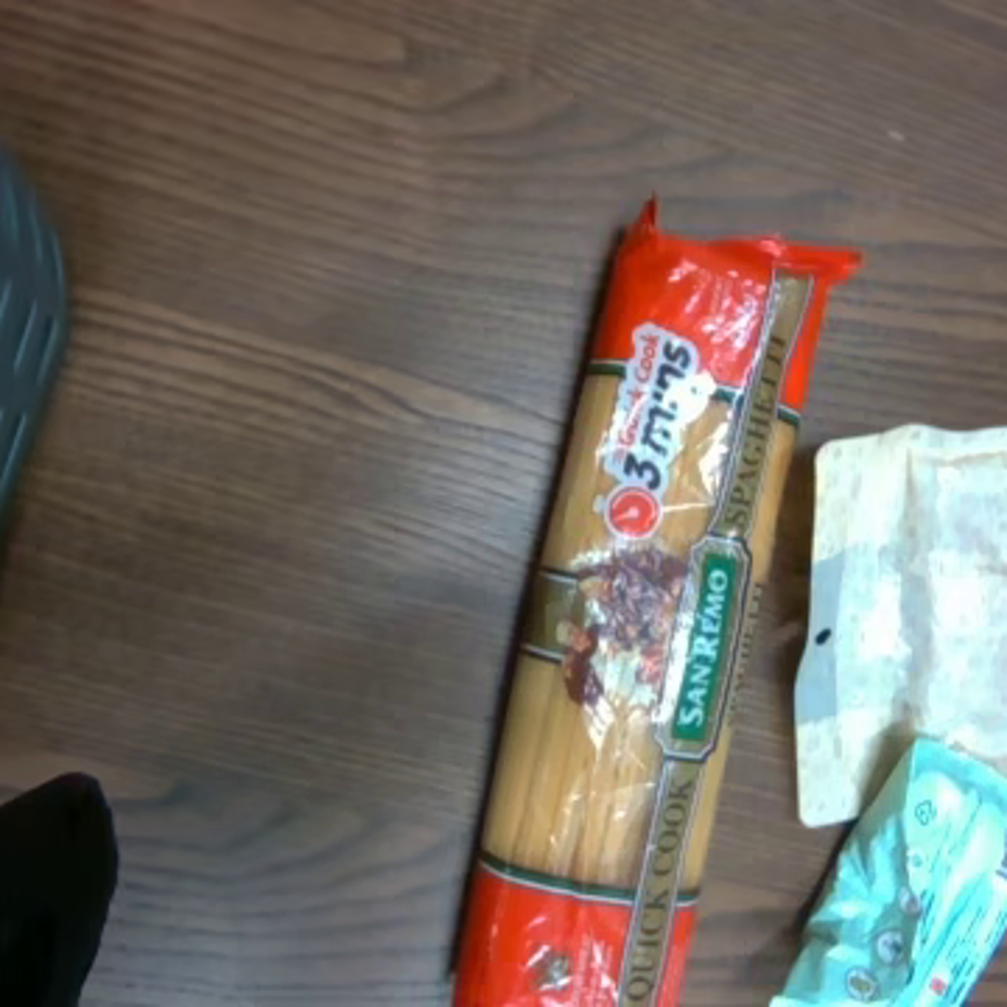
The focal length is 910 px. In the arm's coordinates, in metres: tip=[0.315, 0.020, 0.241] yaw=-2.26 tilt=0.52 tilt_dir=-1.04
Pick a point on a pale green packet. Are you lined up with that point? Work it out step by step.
Pale green packet: at (938, 865)
Spot straight below the gripper: (443, 614)
Offset right in the image ≈ 0.186 m
Offset up in the image ≈ -0.093 m
Image right, in the arm's axes = (cos(yaw), sin(yaw)) = (cos(-2.26), sin(-2.26)) = (-0.636, -0.772)
Image up, in the arm's axes = (-sin(yaw), cos(yaw)) = (0.772, -0.636)
Move = offset right · image right + offset up · image up = 0.186 · (-0.636, -0.772) + (-0.093) · (0.772, -0.636) = (-0.190, -0.084) m
New position = tip + move = (0.315, 0.020) + (-0.190, -0.084) = (0.125, -0.064) m
Length of the move = √((-0.190)² + (-0.084)²) = 0.208 m
Lined up (within 0.02 m)? 0.208 ≥ 0.02, so no
